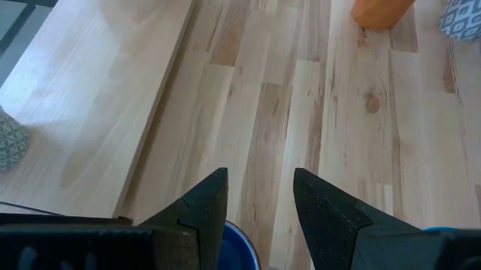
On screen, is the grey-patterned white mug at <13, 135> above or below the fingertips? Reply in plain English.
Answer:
The grey-patterned white mug at <13, 135> appears above the fingertips in the image.
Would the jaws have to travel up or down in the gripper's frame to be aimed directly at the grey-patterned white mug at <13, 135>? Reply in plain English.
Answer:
For pointing at the grey-patterned white mug at <13, 135>, the required vertical shift in gripper coordinates is down.
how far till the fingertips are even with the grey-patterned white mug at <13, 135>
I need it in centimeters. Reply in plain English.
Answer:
The approach depth from the fingertips to the grey-patterned white mug at <13, 135> is about 13.7cm.
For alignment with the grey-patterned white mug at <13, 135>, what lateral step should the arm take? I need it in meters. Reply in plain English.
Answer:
The left/right gap between the gripper fingers and the grey-patterned white mug at <13, 135> measures 0.246m to the left.
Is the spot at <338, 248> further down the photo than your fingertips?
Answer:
Yes.
